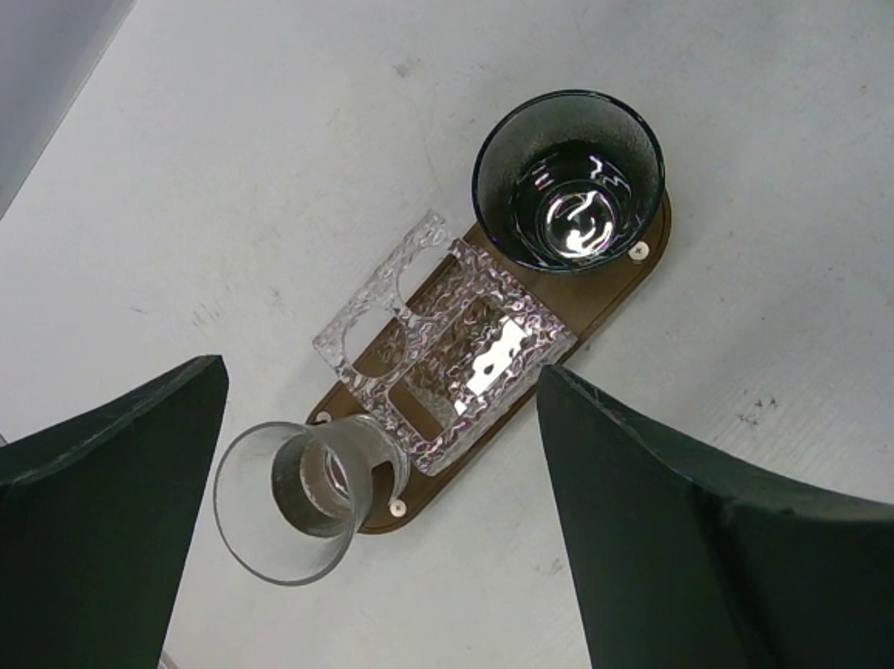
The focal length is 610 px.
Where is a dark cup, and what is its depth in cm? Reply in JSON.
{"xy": [568, 170], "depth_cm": 32.0}
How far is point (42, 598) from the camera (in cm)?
7.7
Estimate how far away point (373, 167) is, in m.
0.448
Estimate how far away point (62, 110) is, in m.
0.559
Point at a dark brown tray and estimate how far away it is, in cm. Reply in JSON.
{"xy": [582, 298], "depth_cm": 36.9}
